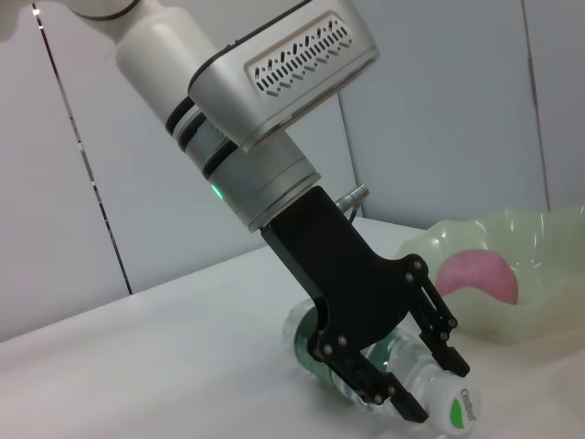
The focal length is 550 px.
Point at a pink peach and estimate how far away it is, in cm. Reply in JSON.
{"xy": [474, 275], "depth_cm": 46.5}
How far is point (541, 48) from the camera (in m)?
0.553
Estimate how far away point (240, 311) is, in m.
0.652
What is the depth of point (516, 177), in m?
0.639
